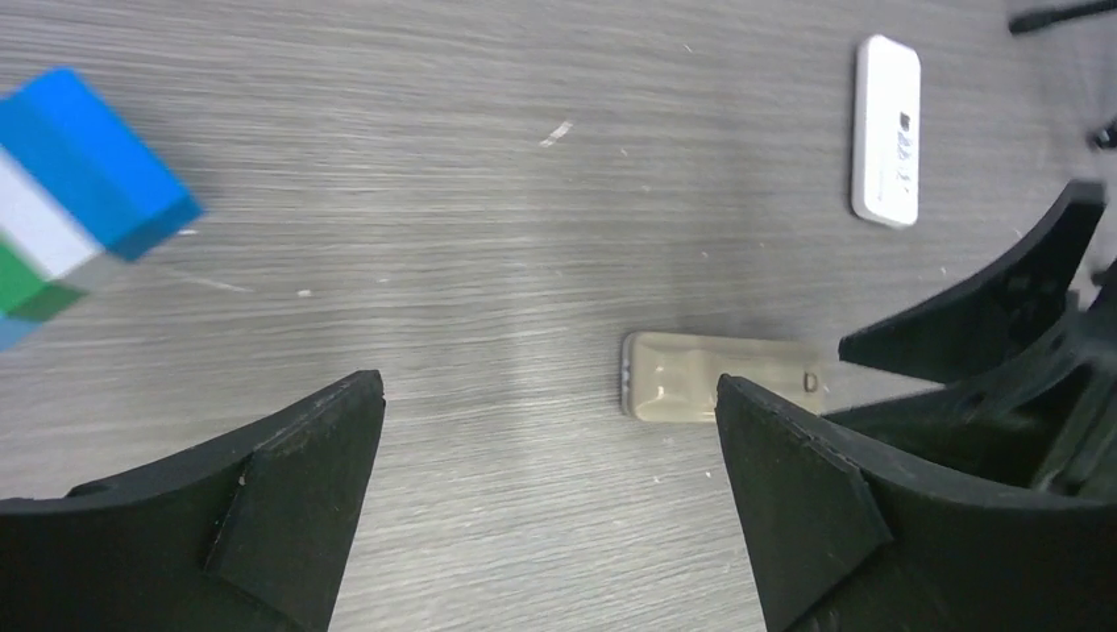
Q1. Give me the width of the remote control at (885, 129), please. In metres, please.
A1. About 0.045 metres across.

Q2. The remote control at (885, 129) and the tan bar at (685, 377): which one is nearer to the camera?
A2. The tan bar is nearer the lens.

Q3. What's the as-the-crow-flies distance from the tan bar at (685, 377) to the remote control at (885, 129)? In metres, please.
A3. It's about 0.236 metres.

